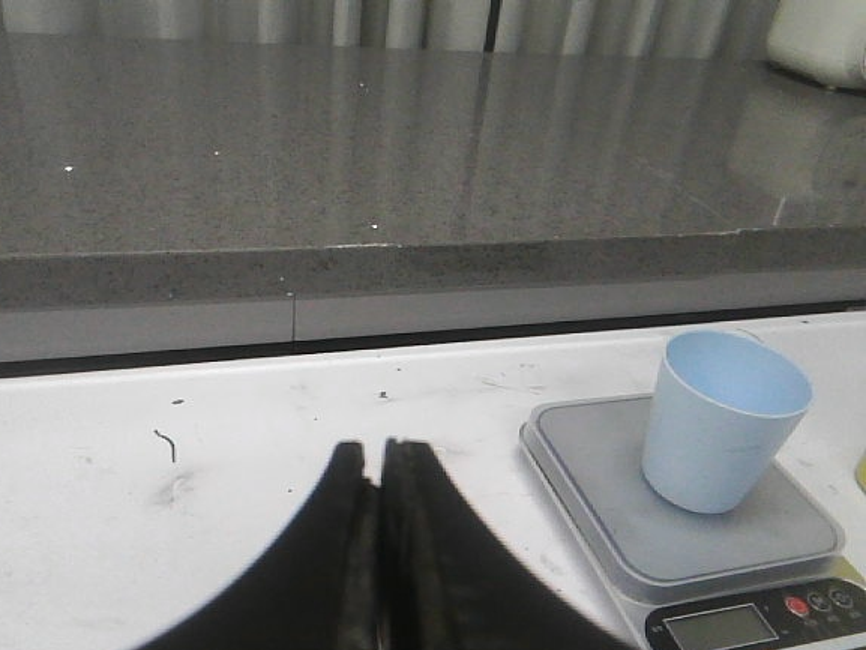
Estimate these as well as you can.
How long is the cup at (727,421) at its longest point in inches?
Approximately 4.0 inches
Tell me the distance from the camera to the cup at (727,421). Measure in inches.
Approximately 14.5 inches
